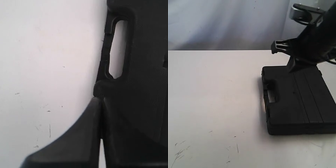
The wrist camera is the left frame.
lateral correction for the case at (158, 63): right
